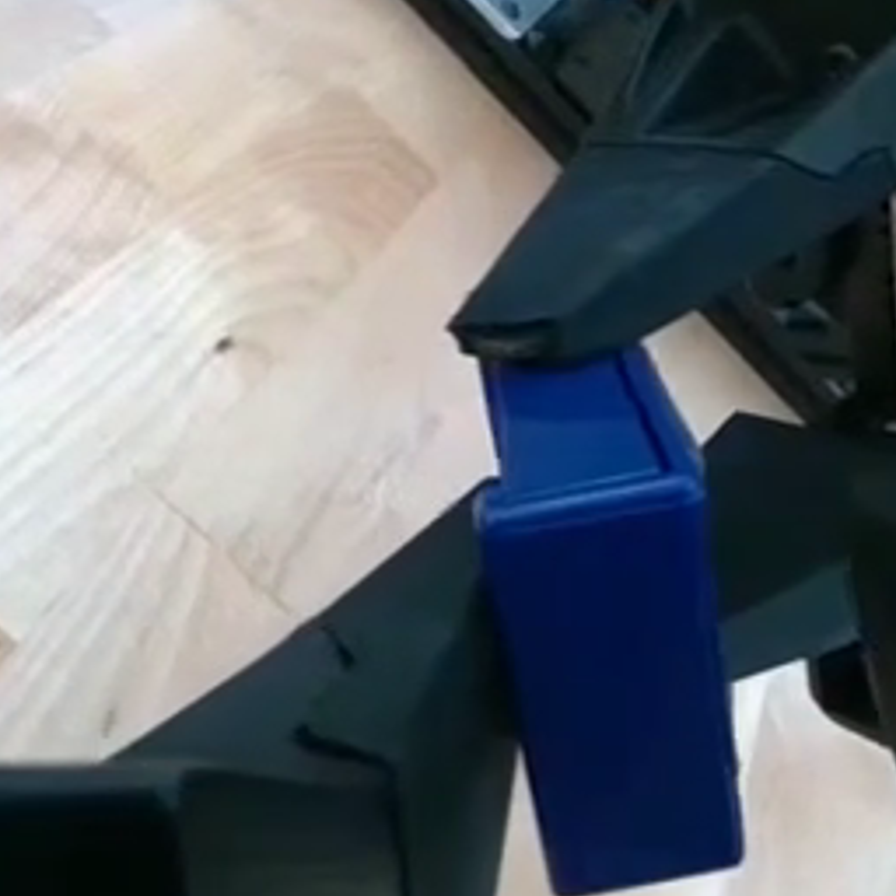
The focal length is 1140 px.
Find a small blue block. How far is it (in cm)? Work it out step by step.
Position in the image: (589, 509)
Endpoints: (502, 634), (714, 606)
Span in pixels = √((714 − 502)² + (634 − 606)²) = 214 px
Real span ≈ 1.6 cm
Depth = focal length × real span ÷ span in pixels = 1140 × 1.6 ÷ 214 = 8.5 cm
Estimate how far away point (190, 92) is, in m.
0.33
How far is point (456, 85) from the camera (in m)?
0.42
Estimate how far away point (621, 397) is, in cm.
9.9
